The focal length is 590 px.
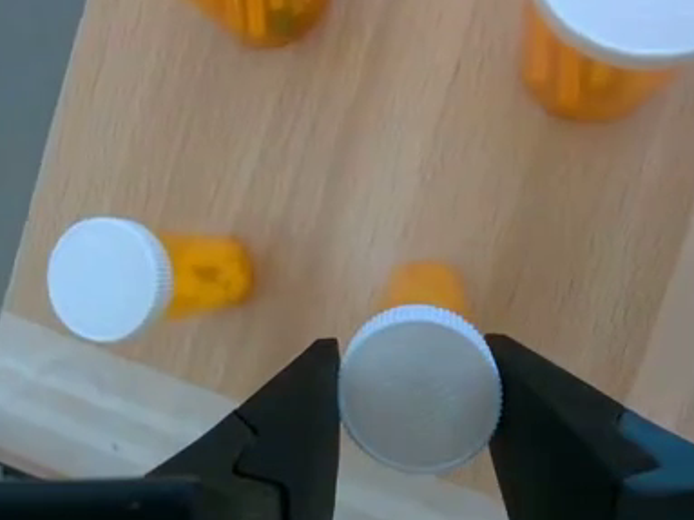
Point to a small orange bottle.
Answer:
[115,276]

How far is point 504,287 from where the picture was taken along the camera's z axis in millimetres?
166

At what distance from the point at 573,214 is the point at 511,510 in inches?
3.87

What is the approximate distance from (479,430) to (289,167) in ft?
0.364

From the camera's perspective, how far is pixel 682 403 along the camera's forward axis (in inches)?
11.48

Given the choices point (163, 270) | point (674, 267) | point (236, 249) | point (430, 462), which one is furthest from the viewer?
point (236, 249)

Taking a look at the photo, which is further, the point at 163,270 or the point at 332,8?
the point at 332,8

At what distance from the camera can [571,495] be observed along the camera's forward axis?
0.222 ft

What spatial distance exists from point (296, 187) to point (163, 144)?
1.80 inches

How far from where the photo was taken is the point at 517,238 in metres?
0.165

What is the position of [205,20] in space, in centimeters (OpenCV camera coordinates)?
(-4.4, -7.5, 18.3)

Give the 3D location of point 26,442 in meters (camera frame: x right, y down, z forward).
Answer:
(-0.108, 0.062, 0.198)

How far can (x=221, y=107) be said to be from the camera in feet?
0.598

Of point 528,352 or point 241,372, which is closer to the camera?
point 528,352

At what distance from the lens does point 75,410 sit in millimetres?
194

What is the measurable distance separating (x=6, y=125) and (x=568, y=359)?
143.1cm

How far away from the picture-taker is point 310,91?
0.580 ft

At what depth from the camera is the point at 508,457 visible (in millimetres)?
87
